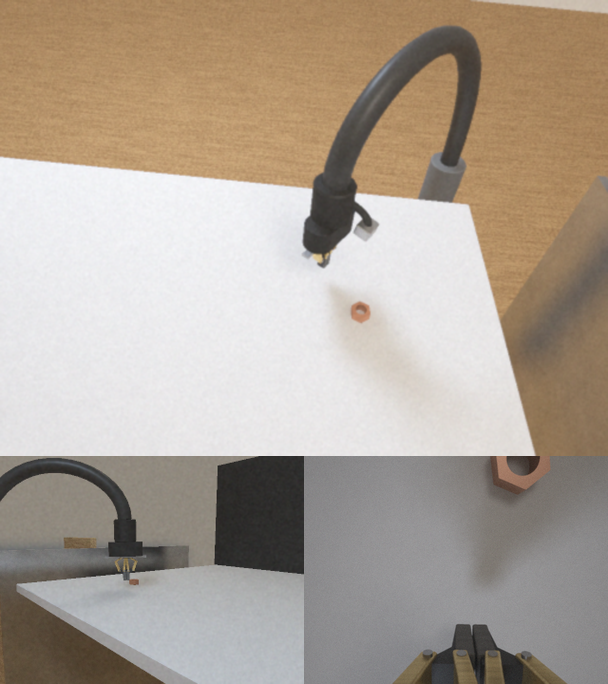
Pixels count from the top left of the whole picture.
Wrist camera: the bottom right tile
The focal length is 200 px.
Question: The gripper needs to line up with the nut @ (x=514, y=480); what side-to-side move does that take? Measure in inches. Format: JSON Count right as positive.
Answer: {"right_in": 1.1}

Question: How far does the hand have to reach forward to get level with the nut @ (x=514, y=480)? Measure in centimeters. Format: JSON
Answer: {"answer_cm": 1.7}

